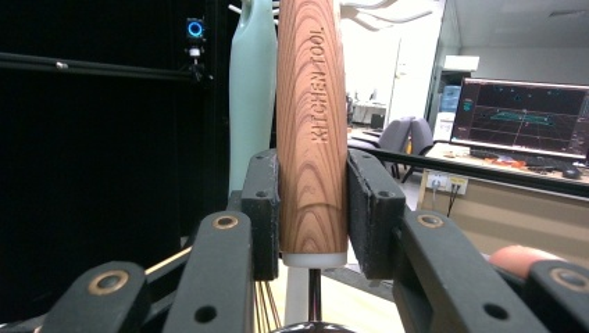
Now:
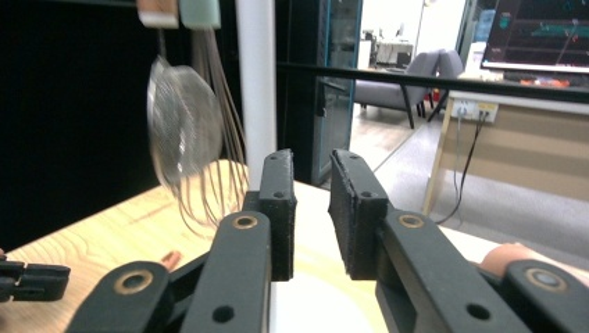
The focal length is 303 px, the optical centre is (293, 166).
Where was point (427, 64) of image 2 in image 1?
[400, 130]
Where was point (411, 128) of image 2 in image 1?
hidden
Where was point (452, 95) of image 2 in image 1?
[426, 169]
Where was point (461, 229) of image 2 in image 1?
hidden
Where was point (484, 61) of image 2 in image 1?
[452, 138]
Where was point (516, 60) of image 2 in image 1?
[479, 139]
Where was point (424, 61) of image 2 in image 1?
[397, 127]
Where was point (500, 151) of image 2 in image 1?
[472, 222]
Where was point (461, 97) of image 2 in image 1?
[435, 171]
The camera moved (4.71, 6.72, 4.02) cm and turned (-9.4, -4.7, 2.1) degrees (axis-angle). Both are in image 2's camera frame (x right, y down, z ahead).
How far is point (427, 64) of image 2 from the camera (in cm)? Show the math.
Same point in image 1: (400, 130)
Lens distortion: small
Corrected for the turn = (400, 130) rotated by (9.4, 4.7, -2.1) degrees = (431, 71)
Shift in y = 71 - 64 = 7 px, too small to triangulate
Depth ≈ 310.2 cm
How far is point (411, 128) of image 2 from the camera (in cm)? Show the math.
Same point in image 1: hidden, so can't triangulate
Depth ≈ 316.6 cm
